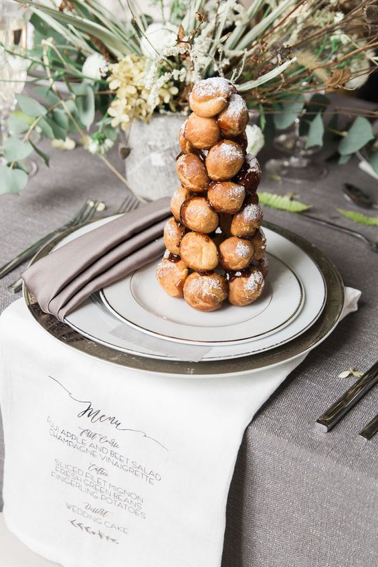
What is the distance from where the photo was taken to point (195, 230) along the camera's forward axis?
761mm

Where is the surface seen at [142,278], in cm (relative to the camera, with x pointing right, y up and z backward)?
(-6, 1, -85)

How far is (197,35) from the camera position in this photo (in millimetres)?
1040

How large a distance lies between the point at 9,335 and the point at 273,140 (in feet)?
2.74

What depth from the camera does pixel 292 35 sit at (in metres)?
1.09

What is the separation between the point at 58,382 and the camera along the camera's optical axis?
77 cm

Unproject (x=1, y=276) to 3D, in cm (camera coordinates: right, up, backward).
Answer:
(-26, 1, -93)

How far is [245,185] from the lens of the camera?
75 centimetres

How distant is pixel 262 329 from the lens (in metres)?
0.75

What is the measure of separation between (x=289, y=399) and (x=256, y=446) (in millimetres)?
68

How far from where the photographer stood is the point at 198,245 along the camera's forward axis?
2.48 feet

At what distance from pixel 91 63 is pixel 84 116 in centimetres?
10

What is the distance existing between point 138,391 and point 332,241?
495 millimetres

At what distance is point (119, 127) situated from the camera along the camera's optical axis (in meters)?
1.20

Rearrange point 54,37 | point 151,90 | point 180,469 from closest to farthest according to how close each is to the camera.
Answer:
point 180,469
point 151,90
point 54,37

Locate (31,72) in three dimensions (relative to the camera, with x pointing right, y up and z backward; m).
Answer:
(-0.32, 0.43, -1.36)

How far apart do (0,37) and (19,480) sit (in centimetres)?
78

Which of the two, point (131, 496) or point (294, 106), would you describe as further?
point (294, 106)

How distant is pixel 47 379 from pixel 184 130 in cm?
33

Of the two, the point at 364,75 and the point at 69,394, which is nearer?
the point at 69,394

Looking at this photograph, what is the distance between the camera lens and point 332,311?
0.80 meters

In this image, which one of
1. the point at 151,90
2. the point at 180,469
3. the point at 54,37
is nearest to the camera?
the point at 180,469

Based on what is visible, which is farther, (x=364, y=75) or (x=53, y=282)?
(x=364, y=75)
